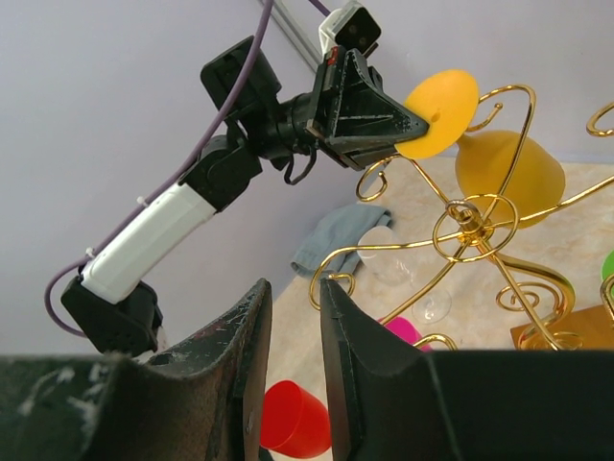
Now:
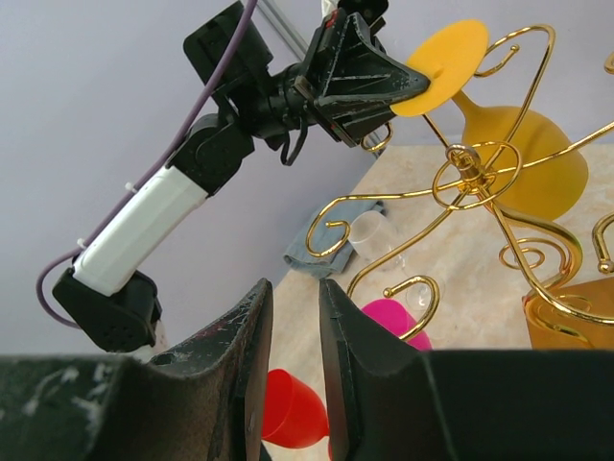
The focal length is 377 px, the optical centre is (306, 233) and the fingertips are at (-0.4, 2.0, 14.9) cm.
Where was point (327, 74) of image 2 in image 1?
[334, 113]
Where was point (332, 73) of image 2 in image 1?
[339, 112]
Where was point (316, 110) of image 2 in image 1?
[326, 147]
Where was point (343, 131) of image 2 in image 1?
[351, 160]
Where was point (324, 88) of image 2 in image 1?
[333, 128]
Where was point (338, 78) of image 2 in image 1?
[344, 117]
